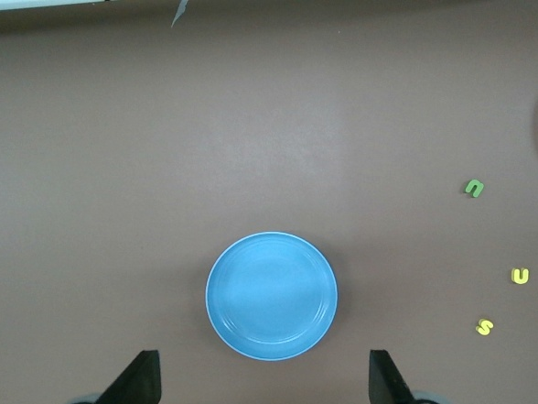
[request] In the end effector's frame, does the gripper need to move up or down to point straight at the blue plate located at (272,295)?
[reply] down
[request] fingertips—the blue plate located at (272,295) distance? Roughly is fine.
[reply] 39 cm
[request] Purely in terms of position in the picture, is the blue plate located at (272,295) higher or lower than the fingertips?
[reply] higher
